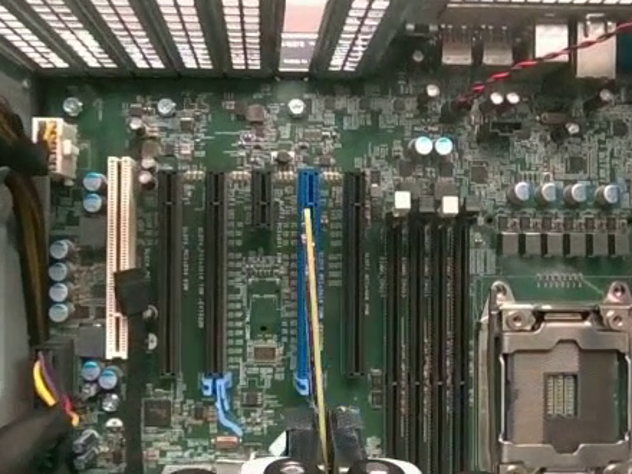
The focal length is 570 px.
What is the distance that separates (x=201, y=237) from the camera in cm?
25.1

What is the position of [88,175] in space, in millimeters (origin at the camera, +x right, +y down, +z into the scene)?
(-99, -26, 239)

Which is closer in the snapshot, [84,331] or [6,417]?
[6,417]

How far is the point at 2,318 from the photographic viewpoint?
0.713ft

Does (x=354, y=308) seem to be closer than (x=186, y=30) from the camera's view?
No

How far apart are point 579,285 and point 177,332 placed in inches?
7.23

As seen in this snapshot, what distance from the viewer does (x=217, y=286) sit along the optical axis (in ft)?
0.795

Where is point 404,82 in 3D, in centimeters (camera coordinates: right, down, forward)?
(4.0, -7.1, 26.1)

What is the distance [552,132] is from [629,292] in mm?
82

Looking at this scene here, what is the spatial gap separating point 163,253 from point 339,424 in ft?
0.420

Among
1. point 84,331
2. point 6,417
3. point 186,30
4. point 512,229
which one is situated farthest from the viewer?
point 512,229

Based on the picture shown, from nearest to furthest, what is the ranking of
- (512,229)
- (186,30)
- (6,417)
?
(186,30) < (6,417) < (512,229)

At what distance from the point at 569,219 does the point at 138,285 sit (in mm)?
195

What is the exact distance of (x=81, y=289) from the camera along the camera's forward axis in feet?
0.807

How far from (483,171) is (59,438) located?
207 millimetres

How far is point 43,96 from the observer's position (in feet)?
0.808

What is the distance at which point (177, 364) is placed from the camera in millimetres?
241

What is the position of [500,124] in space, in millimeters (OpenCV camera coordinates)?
(81, -50, 253)

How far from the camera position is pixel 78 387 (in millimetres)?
242

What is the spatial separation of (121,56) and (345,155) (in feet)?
0.342

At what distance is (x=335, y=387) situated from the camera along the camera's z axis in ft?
0.839

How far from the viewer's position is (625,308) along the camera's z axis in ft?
0.866
